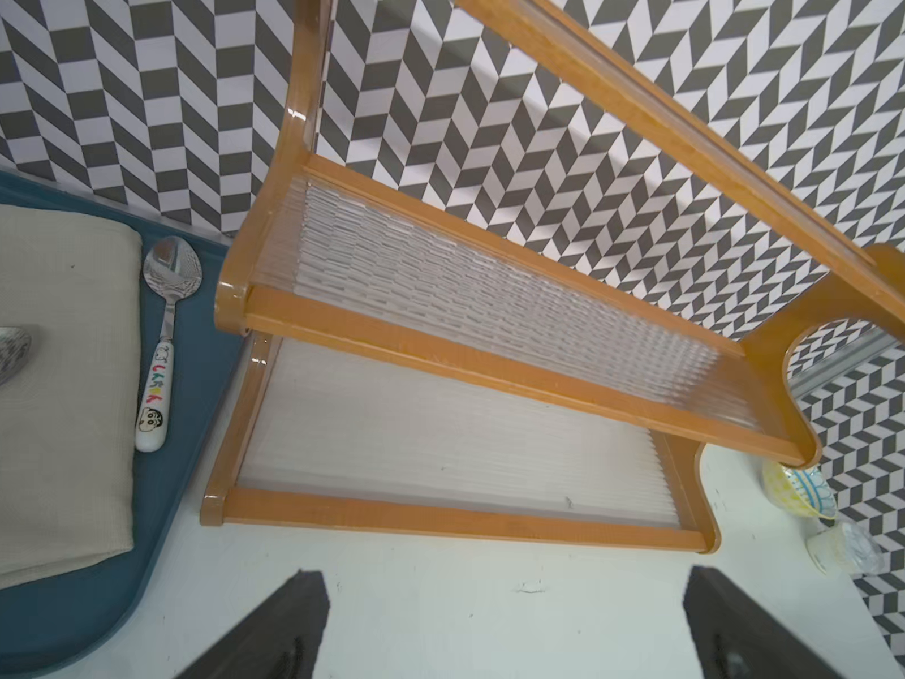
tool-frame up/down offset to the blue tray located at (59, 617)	down: 4.5 inches
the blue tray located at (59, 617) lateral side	left
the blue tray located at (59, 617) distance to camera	8.0 inches
